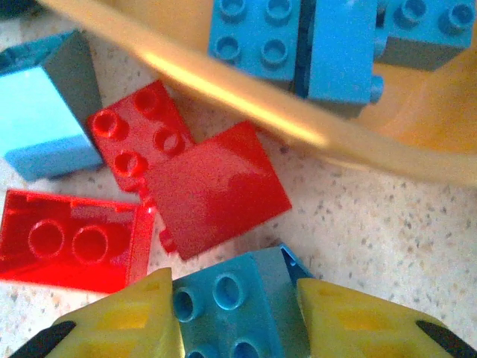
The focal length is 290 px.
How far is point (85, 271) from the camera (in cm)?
10.0
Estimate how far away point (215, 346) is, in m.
0.075
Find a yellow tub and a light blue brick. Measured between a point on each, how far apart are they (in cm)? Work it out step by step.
Yellow tub: pixel (416, 134), depth: about 11.5 cm
Light blue brick: pixel (254, 33), depth: about 10.2 cm
Difference in the image plane: about 7.3 cm
Depth difference = 11.5 - 10.2 = 1.3 cm
Distance = sqrt(difference in the image plane^2 + depth difference^2) = sqrt(7.3^2 + 1.3^2) = 7.4 cm
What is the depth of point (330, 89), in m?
0.089
